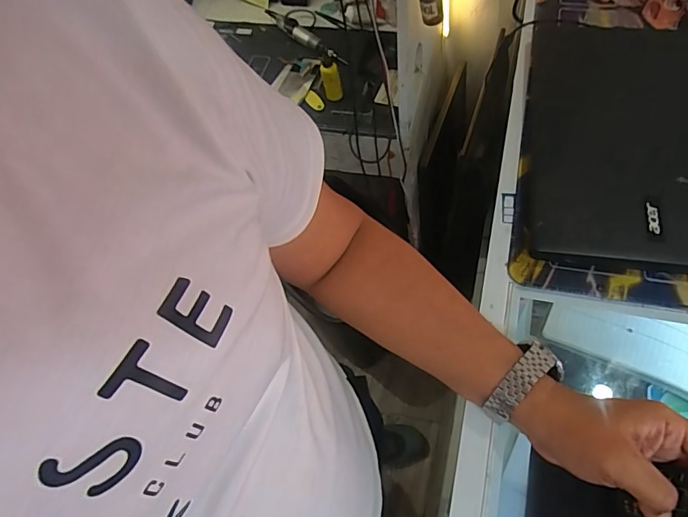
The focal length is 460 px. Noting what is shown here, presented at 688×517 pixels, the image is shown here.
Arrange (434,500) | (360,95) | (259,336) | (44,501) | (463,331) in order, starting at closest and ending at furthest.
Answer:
(44,501)
(259,336)
(463,331)
(360,95)
(434,500)

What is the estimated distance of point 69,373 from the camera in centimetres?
18.2

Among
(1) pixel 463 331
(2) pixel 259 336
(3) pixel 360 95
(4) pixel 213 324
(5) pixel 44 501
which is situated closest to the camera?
(5) pixel 44 501

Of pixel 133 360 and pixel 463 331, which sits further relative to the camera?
pixel 463 331

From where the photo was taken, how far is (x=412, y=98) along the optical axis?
92.5 centimetres

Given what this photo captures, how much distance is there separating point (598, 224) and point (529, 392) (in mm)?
199

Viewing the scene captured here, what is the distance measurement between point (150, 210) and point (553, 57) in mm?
568

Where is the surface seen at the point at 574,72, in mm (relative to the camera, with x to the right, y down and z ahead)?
(293, -235, 562)

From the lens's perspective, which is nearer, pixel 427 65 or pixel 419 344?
pixel 419 344

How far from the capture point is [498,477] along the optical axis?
1.237ft

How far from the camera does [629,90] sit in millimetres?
528

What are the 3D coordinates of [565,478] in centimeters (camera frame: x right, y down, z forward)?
(18.0, 17.8, 35.4)

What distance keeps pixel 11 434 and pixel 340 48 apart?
1.078m

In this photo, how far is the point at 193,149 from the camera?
218 millimetres

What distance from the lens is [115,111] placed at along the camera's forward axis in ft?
0.644

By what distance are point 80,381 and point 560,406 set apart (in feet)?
1.001

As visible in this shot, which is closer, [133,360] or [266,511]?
[133,360]

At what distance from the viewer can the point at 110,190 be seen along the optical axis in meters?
0.191

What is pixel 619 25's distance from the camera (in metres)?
0.581

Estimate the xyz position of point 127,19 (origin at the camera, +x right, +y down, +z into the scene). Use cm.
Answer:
(-8.4, -9.5, 19.8)

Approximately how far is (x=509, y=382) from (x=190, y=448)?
239mm

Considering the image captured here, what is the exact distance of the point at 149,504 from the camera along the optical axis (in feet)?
0.751
